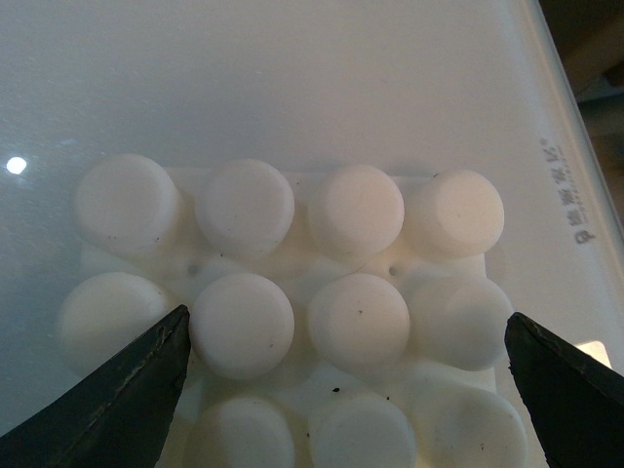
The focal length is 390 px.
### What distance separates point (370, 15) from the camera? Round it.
6 in

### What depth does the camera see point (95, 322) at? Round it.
4 in

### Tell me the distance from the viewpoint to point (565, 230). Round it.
6 in

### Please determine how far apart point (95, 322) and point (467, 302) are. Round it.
4 in

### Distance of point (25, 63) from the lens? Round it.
5 in

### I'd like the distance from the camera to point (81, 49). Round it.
5 in

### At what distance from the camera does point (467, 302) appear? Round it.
4 in

